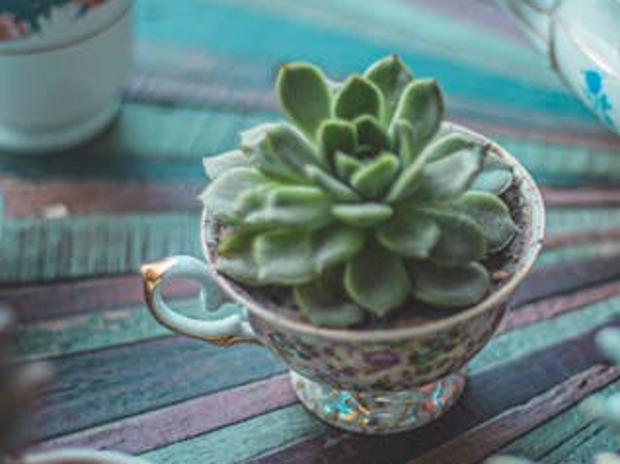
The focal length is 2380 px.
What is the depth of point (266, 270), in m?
0.639
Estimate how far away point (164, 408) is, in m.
0.694
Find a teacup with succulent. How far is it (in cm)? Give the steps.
Position in the image: (361, 246)
Edges: (295, 386), (439, 86)
Apparent size = sqrt((439 - 295)**2 + (386 - 86)**2) = 333 px
Actual size ~ 9.1 cm
Distance = focal length * actual size / apparent size = 2380 * 9.1 / 333 = 65.0 cm
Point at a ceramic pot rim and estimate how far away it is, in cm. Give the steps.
Position in the image: (408, 330)
Edges: (260, 318), (541, 229)
Apparent size = sqrt((541 - 260)**2 + (318 - 229)**2) = 295 px
Actual size ~ 8.2 cm
Distance = focal length * actual size / apparent size = 2380 * 8.2 / 295 = 66.2 cm
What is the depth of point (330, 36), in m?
0.843
